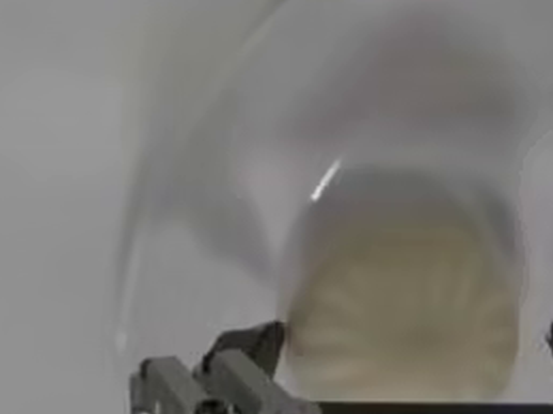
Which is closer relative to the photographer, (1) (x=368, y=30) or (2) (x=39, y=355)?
(1) (x=368, y=30)

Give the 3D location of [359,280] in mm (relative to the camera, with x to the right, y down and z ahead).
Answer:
(32, 27, 260)

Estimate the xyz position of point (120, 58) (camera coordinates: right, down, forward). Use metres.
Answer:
(-0.055, -0.053, 0.260)

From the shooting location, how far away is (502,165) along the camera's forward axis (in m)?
0.241

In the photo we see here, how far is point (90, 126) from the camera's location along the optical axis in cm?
26.2

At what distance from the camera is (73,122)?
0.861ft

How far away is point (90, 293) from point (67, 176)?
4.3cm

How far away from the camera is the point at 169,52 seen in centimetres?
25.7

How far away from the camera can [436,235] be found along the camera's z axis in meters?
0.253

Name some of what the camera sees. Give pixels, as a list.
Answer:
- steamed baozi (400, 308)

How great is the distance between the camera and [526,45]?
0.762 ft

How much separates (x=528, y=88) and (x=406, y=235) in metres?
0.070

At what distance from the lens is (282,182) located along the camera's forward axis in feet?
0.804

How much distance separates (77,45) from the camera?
0.261 m

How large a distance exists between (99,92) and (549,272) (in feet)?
0.572

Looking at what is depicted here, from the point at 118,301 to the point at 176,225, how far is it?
1.62 inches
